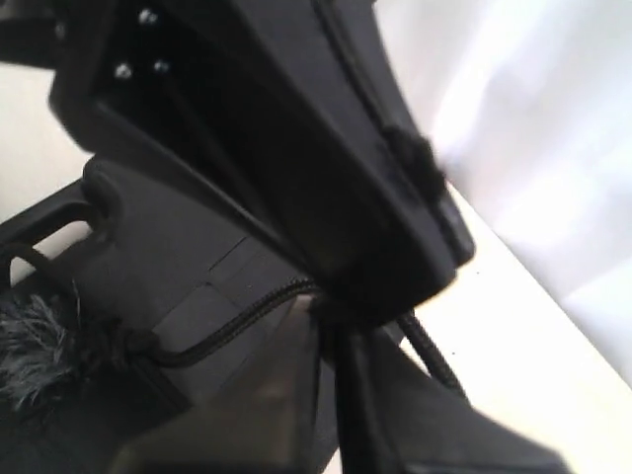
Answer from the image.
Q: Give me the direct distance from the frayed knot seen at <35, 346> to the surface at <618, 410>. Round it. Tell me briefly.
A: distance from the frayed knot seen at <35, 346> to the surface at <618, 410> is roughly 45 cm
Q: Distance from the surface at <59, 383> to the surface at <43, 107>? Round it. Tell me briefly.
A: The estimated distance from the surface at <59, 383> to the surface at <43, 107> is 25 cm.
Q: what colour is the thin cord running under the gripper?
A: Black
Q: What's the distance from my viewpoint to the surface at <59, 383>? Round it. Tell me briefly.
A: Seen from the camera, the surface at <59, 383> lies at a depth of 22 cm.
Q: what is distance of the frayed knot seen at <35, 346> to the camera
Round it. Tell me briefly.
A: The camera is separated from the frayed knot seen at <35, 346> by 21 cm.
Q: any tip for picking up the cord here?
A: Grip gently and avoid snagging it
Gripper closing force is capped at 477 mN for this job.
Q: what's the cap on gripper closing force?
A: 477 mN
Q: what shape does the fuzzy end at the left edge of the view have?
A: It's a bushy tuft of loose strands spreading out like a brush.
